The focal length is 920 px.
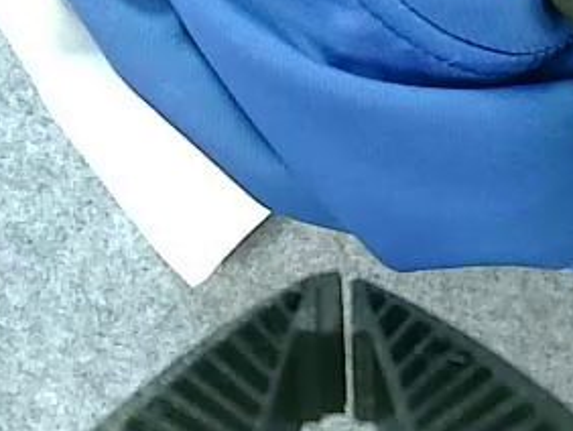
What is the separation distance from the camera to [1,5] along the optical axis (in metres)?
0.196

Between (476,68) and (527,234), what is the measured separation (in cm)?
3.9

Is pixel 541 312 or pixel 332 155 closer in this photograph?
pixel 332 155

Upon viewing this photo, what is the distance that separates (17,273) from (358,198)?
0.521 feet

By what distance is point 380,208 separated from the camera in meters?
0.195

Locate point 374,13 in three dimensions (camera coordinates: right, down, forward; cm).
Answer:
(1.8, -4.1, 18.1)

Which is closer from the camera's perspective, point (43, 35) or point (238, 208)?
point (43, 35)

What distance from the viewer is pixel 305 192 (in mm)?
203

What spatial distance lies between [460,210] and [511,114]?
23 millimetres

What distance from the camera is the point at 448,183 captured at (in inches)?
7.48

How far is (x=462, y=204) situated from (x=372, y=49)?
0.124 feet

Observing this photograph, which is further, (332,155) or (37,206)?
(37,206)

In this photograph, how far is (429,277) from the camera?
0.884ft

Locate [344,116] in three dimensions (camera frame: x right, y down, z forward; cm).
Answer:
(1.2, -2.0, 18.6)

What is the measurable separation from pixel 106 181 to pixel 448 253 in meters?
0.095

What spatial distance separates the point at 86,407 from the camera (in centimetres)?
31.0

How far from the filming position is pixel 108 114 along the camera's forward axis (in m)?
0.221

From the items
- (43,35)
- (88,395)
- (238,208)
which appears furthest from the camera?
(88,395)

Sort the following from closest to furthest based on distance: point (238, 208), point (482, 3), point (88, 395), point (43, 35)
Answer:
point (482, 3), point (43, 35), point (238, 208), point (88, 395)

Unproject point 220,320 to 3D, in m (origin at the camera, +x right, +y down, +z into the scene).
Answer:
(-0.020, 0.032, 0.293)

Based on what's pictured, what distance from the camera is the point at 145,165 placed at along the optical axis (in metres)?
0.238

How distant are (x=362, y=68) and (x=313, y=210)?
0.037m

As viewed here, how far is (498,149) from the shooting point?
186 mm
